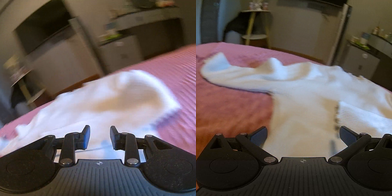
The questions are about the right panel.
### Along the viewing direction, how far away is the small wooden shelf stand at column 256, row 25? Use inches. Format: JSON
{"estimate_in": 57.9}

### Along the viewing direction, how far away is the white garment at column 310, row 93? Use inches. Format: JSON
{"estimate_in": 10.4}

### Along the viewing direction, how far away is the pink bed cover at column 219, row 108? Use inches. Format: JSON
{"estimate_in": 7.3}

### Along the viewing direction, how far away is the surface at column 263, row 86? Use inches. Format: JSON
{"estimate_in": 9.7}

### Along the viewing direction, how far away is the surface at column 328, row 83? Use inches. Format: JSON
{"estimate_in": 12.3}

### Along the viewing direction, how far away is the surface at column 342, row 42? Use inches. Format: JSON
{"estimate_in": 45.4}

